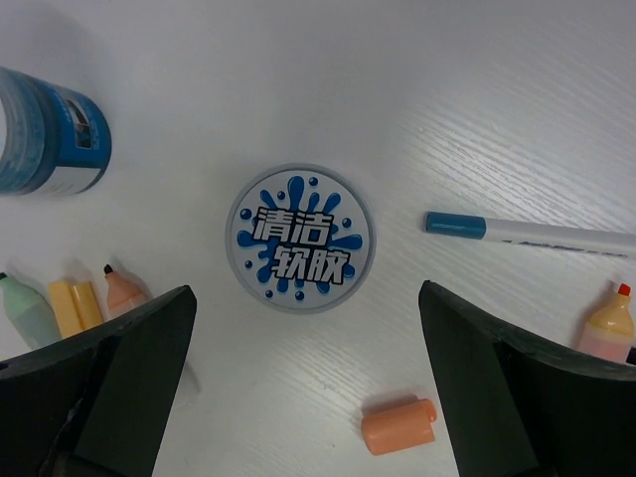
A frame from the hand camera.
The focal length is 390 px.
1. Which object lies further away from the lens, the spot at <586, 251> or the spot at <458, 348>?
The spot at <586, 251>
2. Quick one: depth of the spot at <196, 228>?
Approximately 23.9 centimetres
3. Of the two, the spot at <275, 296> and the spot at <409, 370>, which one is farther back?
The spot at <409, 370>
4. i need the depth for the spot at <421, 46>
Approximately 21.3 centimetres
